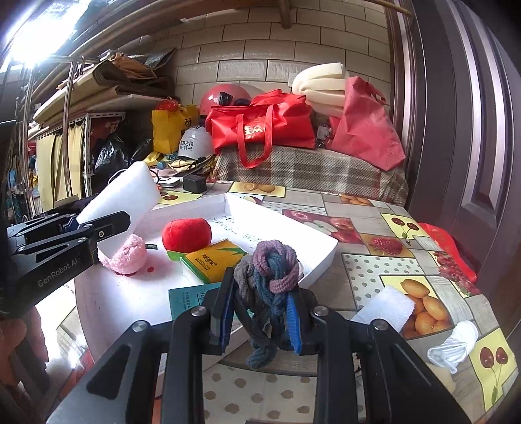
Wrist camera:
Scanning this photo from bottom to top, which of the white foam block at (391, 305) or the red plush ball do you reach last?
the red plush ball

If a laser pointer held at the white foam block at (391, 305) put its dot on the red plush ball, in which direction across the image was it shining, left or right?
left

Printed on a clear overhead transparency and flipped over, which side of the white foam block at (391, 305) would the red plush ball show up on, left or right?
right

